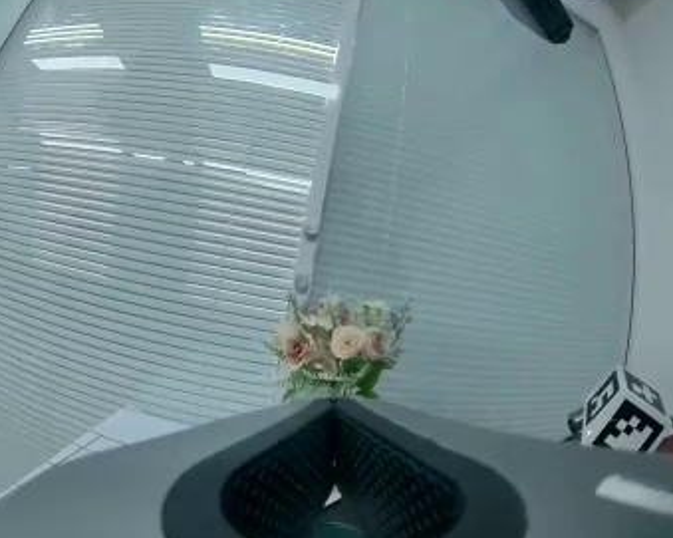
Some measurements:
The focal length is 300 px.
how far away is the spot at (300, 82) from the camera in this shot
Around 0.638 m
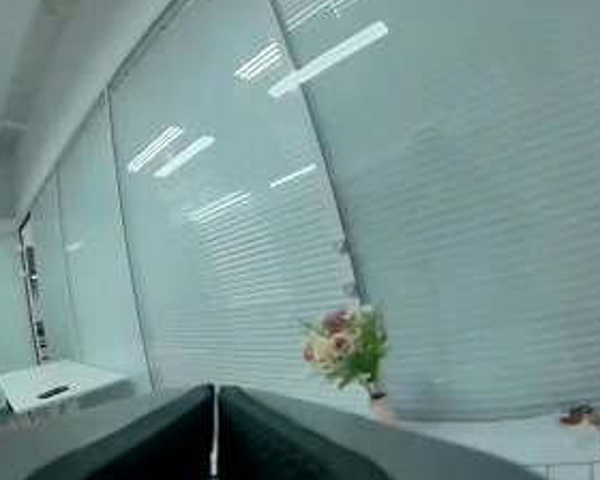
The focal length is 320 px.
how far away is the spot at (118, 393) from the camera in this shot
Around 1.624 m
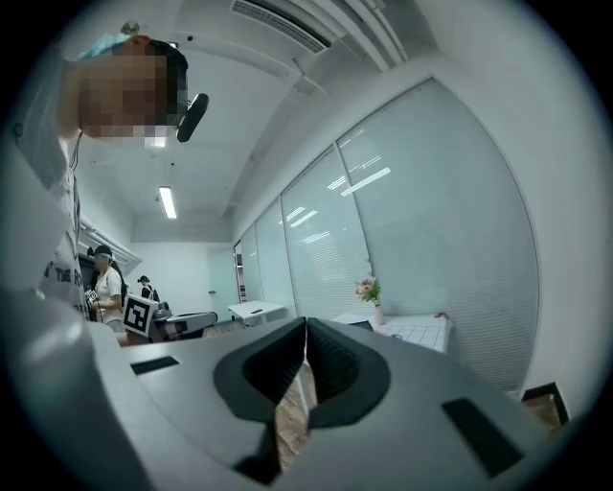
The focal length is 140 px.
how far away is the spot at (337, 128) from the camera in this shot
Around 1.267 m
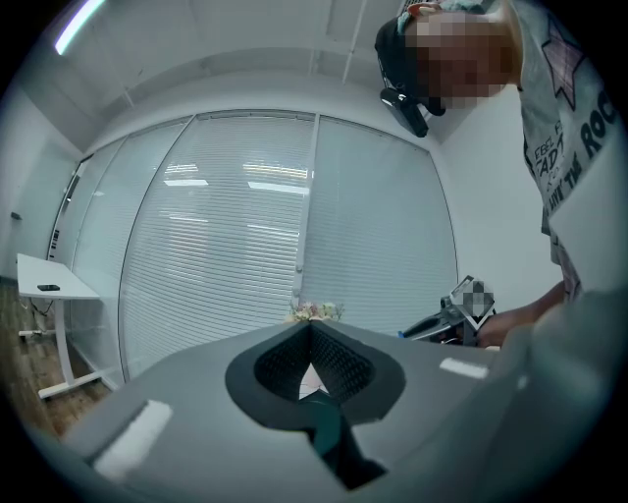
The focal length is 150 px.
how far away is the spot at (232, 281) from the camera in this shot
Around 0.622 m
